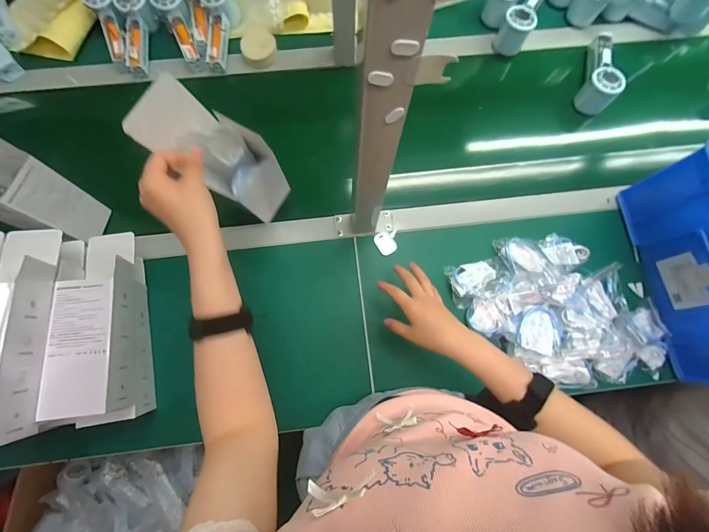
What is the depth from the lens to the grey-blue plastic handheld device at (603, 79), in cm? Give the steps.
Edges: (609, 33), (586, 116)
Actual size across the line of sight ≈ 16.0 cm
Size in the image = √((609 − 586)² + (116 − 33)²) = 86 px
Focal length ≈ 330 px
Distance from the camera = focal length × actual size / size in the image = 330 × 16.0 / 86 = 61.4 cm
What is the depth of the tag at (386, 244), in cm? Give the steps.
Edges: (378, 233), (391, 254)
Actual size across the line of sight ≈ 4.3 cm
Size in the image = √((391 − 378)² + (254 − 233)²) = 25 px
Distance from the camera = focal length × actual size / size in the image = 330 × 4.3 / 25 = 56.8 cm
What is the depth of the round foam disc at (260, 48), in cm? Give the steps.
Edges: (258, 26), (258, 69)
Actual size across the line of sight ≈ 8.0 cm
Size in the image = 69 − 26 = 43 px
Distance from the camera = focal length × actual size / size in the image = 330 × 8.0 / 43 = 61.4 cm
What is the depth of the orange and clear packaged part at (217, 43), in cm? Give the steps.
Edges: (220, 12), (214, 72)
Actual size across the line of sight ≈ 11.3 cm
Size in the image = √((220 − 214)² + (72 − 12)²) = 60 px
Distance from the camera = focal length × actual size / size in the image = 330 × 11.3 / 60 = 62.2 cm
